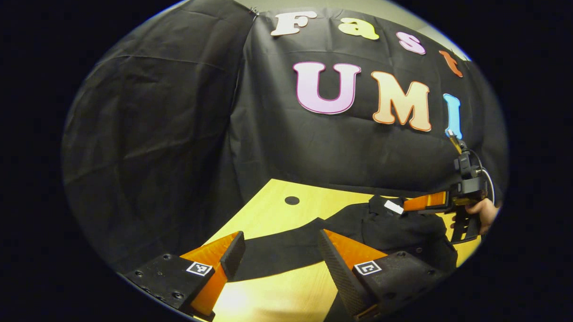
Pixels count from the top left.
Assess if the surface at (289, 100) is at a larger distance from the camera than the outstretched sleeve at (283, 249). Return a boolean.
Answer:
true
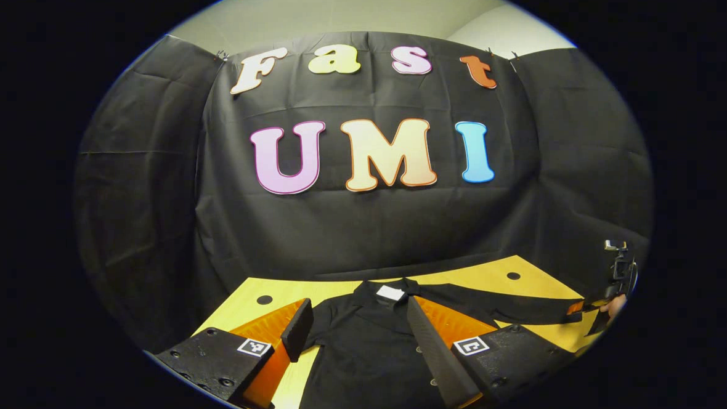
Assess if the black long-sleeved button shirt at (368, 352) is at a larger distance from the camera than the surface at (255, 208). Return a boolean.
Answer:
false
